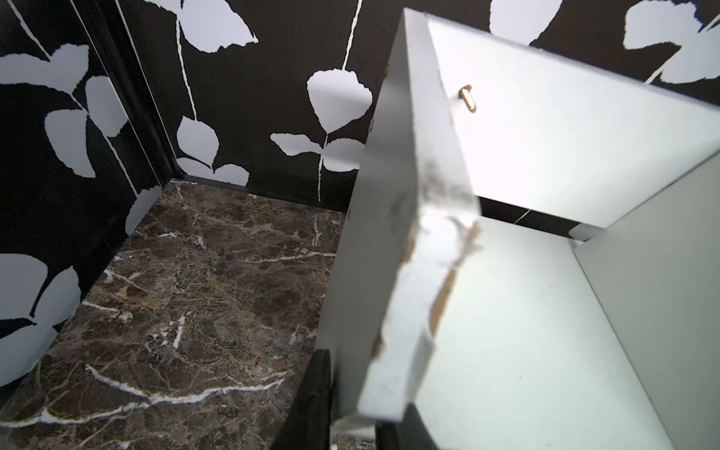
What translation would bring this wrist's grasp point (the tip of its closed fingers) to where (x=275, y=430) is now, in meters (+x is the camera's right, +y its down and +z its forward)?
(-0.092, 0.183, 0.201)

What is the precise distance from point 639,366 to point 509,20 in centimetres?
33.9

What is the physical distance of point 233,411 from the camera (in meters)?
0.30

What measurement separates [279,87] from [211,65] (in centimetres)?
9.6

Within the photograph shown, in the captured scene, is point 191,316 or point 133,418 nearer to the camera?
point 133,418

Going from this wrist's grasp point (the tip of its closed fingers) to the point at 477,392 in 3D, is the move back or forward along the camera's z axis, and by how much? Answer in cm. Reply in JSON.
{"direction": "forward", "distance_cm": 3.8}

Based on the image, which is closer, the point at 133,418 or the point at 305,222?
the point at 133,418

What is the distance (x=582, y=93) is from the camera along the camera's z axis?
129 millimetres

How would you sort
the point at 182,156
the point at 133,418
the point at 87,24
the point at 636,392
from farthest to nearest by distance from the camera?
the point at 182,156 > the point at 87,24 > the point at 133,418 > the point at 636,392

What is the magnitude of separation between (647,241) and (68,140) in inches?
22.90

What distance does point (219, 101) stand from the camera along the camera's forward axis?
398 millimetres

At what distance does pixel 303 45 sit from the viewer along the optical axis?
334 mm

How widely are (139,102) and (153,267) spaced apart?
23.9 cm

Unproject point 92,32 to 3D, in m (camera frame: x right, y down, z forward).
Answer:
(-0.328, -0.220, 0.317)

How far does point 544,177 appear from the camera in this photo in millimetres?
167

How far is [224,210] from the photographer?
0.46 meters

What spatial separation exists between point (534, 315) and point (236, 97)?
0.44m

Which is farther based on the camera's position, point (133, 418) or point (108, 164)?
point (108, 164)

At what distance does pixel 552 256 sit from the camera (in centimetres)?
20.5

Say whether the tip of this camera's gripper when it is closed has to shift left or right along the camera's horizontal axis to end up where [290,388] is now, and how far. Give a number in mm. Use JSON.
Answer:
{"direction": "left", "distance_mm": 81}

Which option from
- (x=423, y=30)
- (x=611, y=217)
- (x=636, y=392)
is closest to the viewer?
(x=423, y=30)

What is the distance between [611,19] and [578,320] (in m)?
0.34

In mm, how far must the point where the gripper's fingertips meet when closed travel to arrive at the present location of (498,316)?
114

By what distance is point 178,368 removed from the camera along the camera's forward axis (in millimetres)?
312

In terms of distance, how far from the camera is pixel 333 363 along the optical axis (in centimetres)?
9.1

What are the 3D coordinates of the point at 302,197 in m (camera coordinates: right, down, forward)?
(-0.106, -0.041, 0.522)

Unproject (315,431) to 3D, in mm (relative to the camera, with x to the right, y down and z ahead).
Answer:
(-9, 49, 61)
